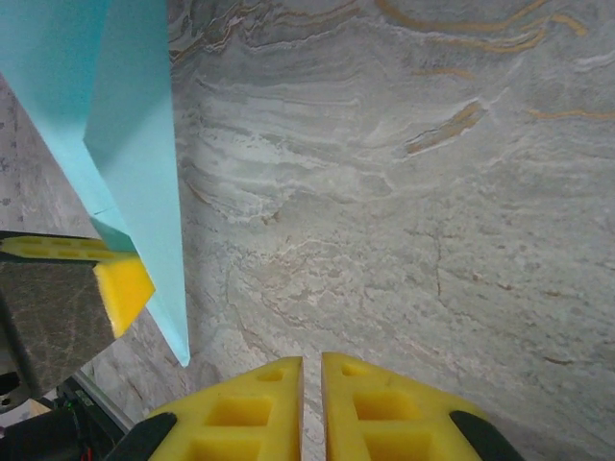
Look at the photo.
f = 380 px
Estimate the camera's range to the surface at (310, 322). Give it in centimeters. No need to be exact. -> roughly 15 centimeters
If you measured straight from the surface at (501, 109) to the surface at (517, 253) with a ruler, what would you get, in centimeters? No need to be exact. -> roughly 4 centimeters
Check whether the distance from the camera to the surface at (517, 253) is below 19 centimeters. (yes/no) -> yes
